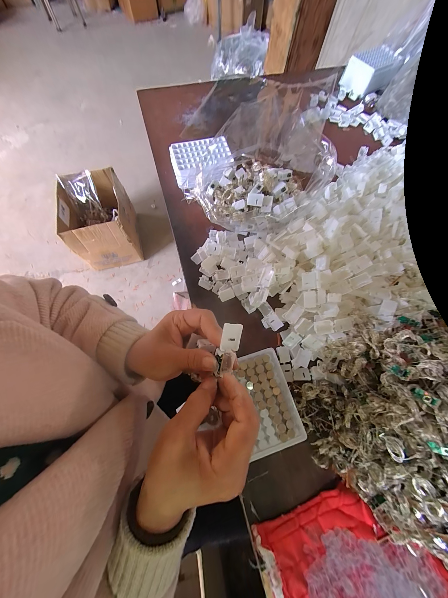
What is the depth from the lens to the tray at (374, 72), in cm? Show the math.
Edge pixels: (387, 46), (349, 97)
Real size across the view ≈ 18.4 cm
Size in pixels = √((387 − 349)² + (97 − 46)²) = 64 px
Focal length ≈ 200 px
Depth = focal length × real size / size in pixels = 200 × 18.4 / 64 = 57.5 cm
